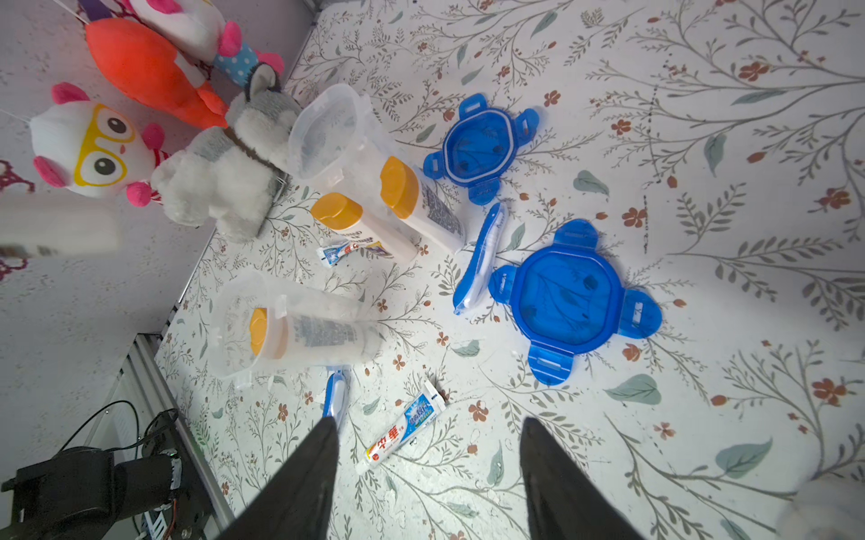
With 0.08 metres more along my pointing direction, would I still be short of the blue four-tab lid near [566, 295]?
Yes
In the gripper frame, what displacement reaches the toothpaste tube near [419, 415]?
0.011 metres left; 0.159 metres down; 0.134 metres forward
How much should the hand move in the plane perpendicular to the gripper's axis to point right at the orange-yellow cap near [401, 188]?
0.022 metres left; 0.036 metres up
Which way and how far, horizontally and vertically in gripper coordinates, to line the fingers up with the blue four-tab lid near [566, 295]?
0.114 metres right; 0.048 metres down
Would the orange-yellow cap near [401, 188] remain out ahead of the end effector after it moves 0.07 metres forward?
Yes
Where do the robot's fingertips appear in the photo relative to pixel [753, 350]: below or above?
Below
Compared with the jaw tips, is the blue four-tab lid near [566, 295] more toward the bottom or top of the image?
Top
